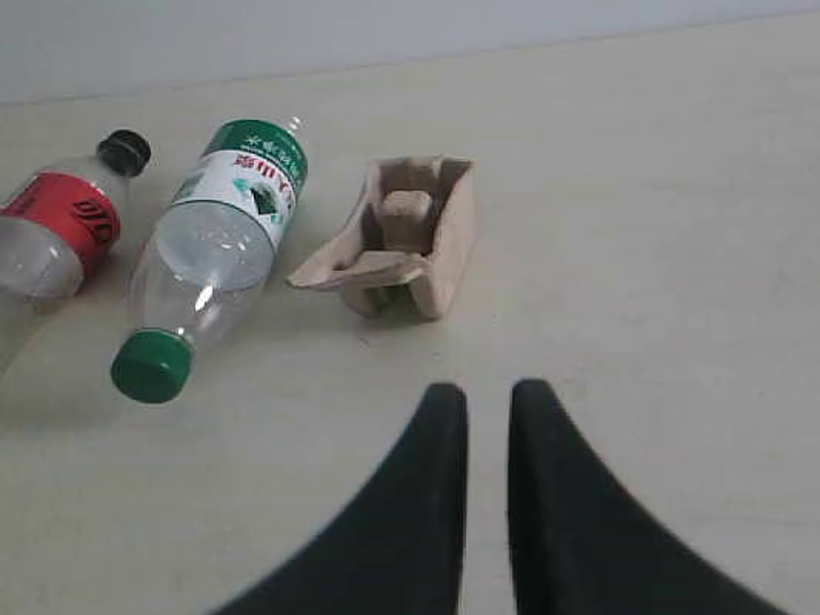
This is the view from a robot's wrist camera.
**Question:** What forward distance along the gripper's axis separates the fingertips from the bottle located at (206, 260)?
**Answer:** 258 millimeters

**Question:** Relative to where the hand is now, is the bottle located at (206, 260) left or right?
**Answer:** Left

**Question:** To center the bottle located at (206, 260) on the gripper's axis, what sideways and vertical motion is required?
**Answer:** 140 millimeters to the left and 76 millimeters down

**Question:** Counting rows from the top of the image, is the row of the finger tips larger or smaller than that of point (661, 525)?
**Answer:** Smaller

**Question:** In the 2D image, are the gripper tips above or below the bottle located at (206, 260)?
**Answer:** Below

